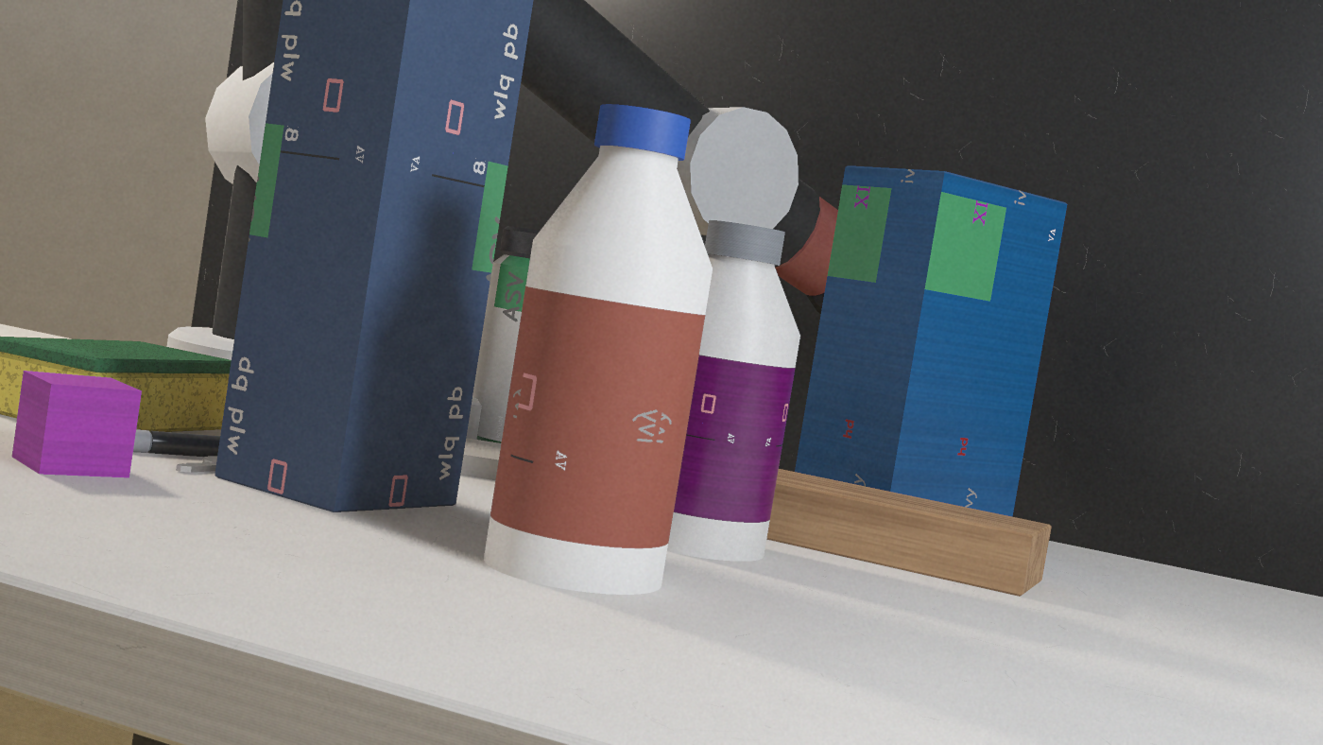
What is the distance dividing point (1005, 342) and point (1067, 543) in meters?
0.444

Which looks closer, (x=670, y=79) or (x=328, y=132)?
(x=328, y=132)

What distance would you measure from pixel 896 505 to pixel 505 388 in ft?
0.793

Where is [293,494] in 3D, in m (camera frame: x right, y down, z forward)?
(-0.134, 0.045, 0.557)

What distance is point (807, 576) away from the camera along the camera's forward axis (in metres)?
0.573

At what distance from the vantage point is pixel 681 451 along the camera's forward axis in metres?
0.501

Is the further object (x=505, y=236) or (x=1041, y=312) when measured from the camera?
(x=505, y=236)

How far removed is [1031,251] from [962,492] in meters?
0.118

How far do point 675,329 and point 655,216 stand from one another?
0.118 ft

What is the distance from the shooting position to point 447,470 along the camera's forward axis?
59.5 centimetres

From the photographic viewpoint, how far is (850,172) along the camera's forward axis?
71.8 cm

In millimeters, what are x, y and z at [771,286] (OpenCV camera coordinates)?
(42, -33, 584)

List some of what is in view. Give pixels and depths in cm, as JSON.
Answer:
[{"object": "box", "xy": [931, 336], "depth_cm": 68.4}, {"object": "bottle", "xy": [604, 370], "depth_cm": 47.6}]

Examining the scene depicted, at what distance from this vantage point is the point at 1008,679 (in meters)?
0.454

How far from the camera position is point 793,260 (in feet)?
3.180

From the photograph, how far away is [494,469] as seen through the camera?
68.7 cm

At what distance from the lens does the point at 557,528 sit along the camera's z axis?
480mm

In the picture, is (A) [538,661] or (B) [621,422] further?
(B) [621,422]
